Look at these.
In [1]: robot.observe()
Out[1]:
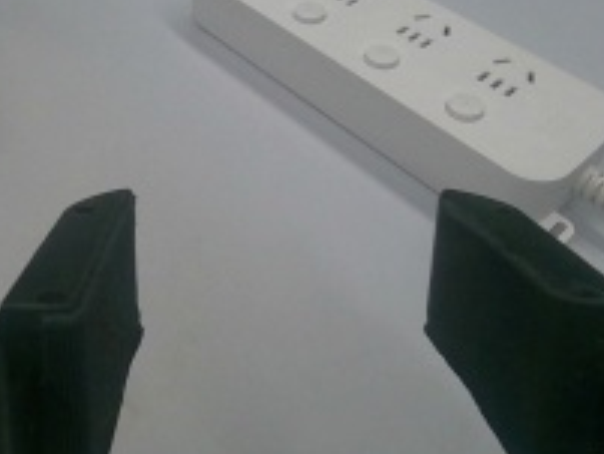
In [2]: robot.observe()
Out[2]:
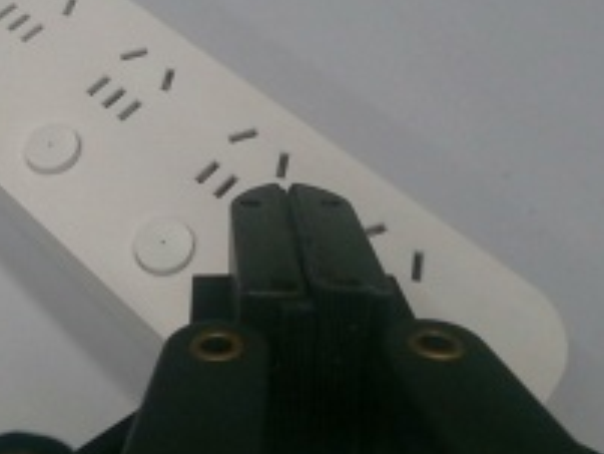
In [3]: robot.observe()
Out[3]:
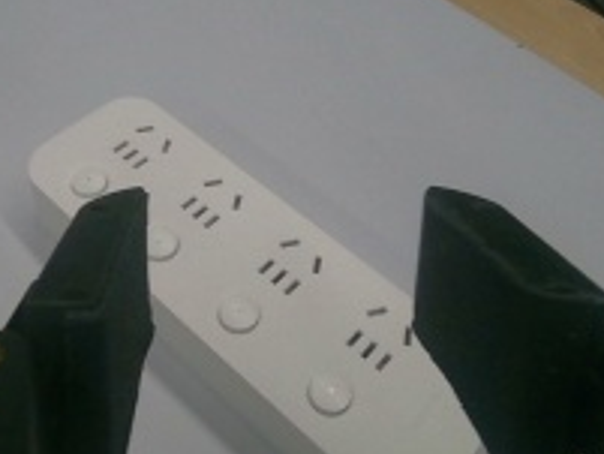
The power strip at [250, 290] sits 24cm from the camera.
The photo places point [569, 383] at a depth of 8cm.
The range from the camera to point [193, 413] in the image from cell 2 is 6cm.
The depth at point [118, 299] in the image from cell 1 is 8cm.
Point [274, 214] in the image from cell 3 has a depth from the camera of 26cm.
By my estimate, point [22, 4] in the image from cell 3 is 36cm from the camera.
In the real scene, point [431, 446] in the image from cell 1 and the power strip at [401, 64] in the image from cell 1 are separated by 15cm, point to point.
